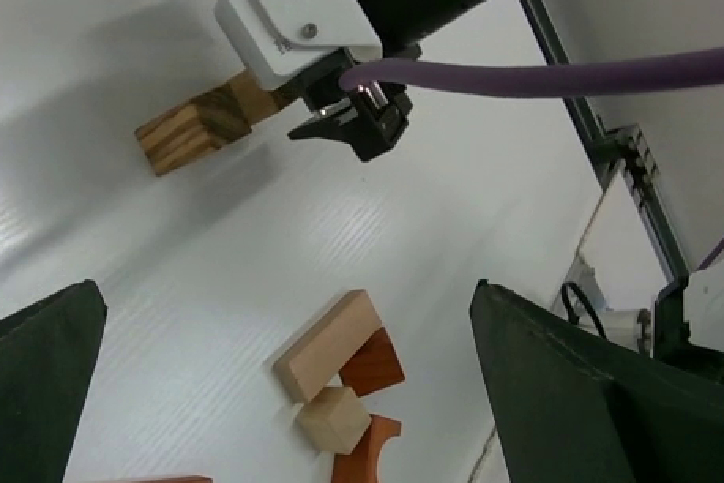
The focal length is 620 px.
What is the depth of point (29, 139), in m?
0.31
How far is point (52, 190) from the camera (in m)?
0.31
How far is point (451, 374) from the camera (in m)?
0.51
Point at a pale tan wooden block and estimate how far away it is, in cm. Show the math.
Position in the image: (335, 420)
Edge pixels: (312, 443), (360, 400)
Apparent size = √((360 - 312)² + (443 - 400)²) = 64 px
Physical size ≈ 4.1 cm
Distance from the camera = focal length × physical size / apparent size = 620 × 4.1 / 64 = 39.7 cm
